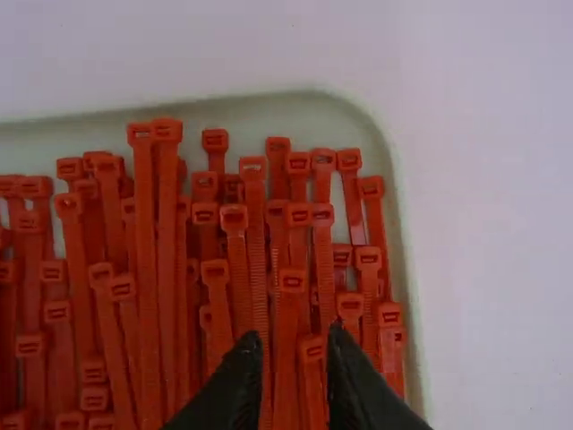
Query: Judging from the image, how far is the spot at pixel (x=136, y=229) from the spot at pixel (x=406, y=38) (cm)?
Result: 13.0 cm.
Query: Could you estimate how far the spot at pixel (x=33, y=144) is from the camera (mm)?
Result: 129 mm.
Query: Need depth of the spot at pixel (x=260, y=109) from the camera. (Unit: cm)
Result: 13.3 cm.
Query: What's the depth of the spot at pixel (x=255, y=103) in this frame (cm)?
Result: 13.2 cm.
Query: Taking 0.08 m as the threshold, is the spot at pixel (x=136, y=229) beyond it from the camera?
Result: Yes.
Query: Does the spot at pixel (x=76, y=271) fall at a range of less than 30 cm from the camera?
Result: Yes.
